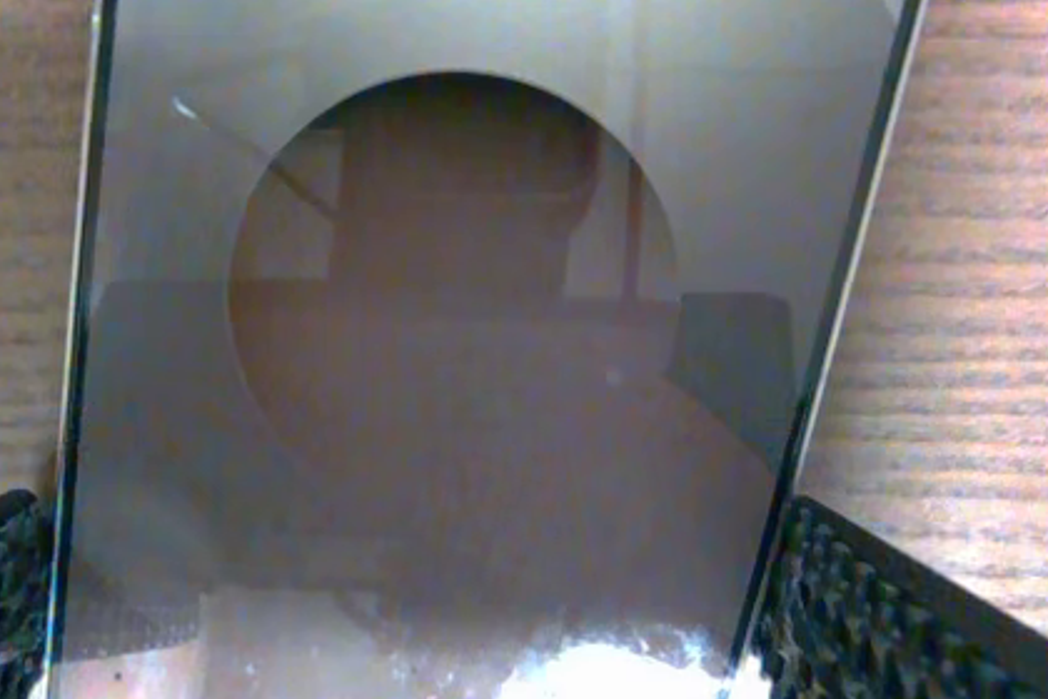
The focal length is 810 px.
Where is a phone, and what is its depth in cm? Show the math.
Location: (502, 36)
Endpoints: (82, 226), (849, 278)
Size in pixels = sqrt((849 - 82)^2 + (278 - 226)^2) = 769 px
Physical size: about 8.4 cm
Depth = focal length * physical size / size in pixels = 810 * 8.4 / 769 = 8.8 cm
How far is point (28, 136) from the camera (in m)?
0.088
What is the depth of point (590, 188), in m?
0.085
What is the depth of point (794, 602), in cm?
9.0
